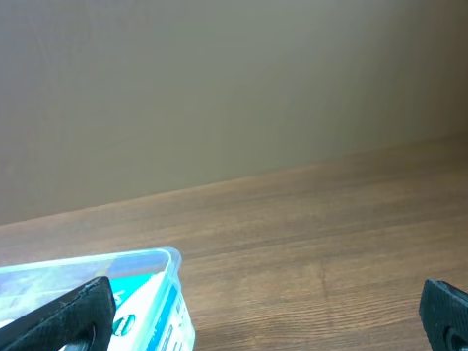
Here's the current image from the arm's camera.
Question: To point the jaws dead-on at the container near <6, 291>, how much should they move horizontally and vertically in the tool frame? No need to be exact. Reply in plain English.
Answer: The alignment correction needed for the container near <6, 291> in the tool frame is 25 centimeters to the left and 14 centimeters down.

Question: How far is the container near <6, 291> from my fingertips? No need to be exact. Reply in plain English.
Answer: The distance from the fingertips to the container near <6, 291> is 32 centimeters.

